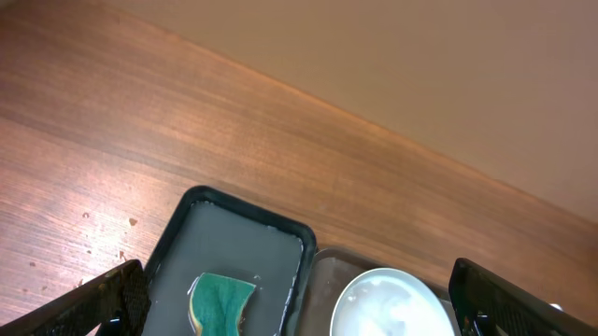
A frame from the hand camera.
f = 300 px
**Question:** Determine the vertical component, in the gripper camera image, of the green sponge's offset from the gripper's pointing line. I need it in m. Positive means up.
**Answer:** -0.220

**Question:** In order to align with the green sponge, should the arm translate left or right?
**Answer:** left

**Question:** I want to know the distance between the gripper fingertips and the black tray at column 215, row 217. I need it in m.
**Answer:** 0.348

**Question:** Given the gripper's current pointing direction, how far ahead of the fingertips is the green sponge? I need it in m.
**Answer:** 0.185

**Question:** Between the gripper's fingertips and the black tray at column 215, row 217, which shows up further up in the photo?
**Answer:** the black tray at column 215, row 217

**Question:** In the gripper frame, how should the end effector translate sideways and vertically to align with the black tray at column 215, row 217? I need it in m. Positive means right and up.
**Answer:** [-0.117, -0.175]

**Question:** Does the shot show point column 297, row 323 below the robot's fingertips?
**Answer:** yes

